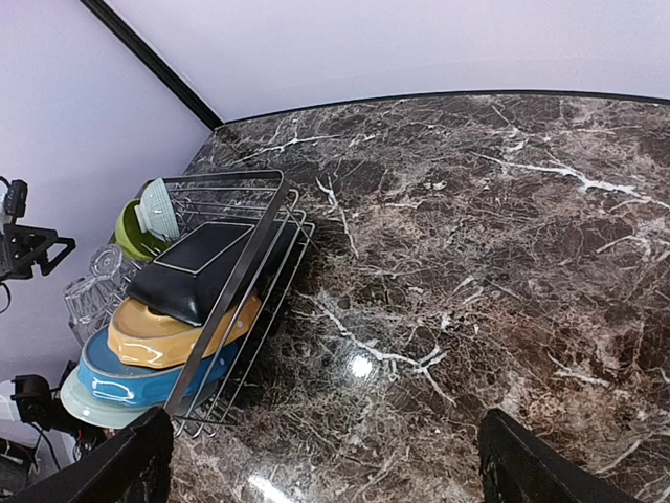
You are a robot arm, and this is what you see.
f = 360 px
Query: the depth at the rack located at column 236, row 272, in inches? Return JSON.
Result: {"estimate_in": 12.9}
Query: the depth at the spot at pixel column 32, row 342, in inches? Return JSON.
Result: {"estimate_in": 24.1}
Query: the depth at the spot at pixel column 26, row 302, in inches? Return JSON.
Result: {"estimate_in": 23.6}
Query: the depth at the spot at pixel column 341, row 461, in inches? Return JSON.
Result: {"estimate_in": 11.5}
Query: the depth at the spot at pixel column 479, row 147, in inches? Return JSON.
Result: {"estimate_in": 15.5}
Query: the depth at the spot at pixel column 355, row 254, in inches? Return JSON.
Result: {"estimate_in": 16.2}
